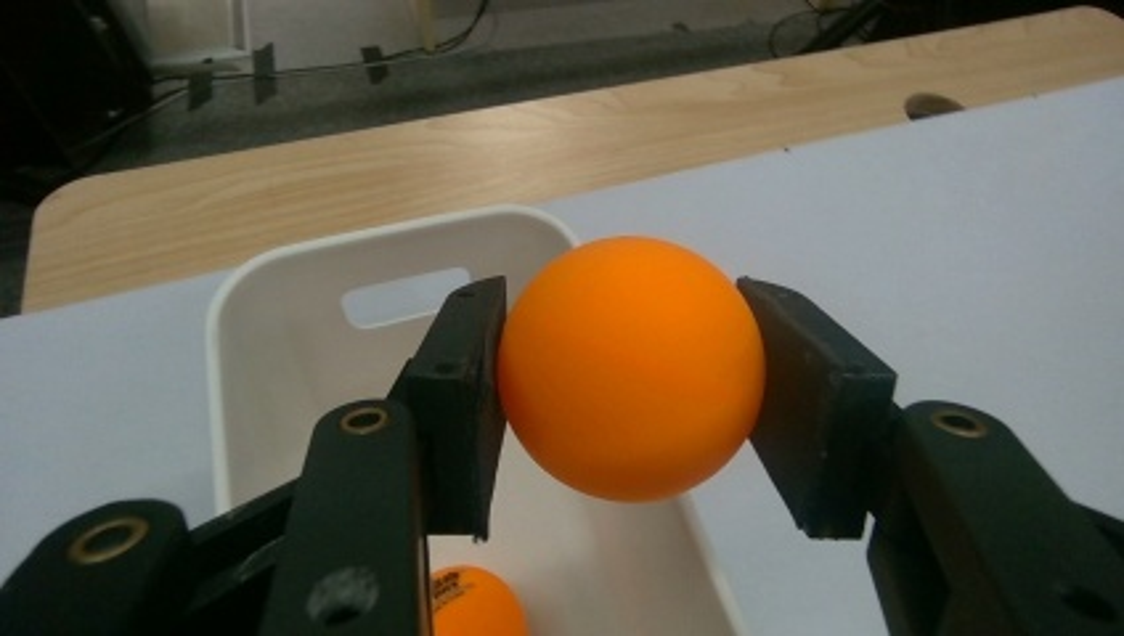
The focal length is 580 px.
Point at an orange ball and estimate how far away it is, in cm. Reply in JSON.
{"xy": [629, 369], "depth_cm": 8.1}
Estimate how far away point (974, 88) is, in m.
0.42
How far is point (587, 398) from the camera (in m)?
0.08
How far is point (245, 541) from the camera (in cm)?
6.7
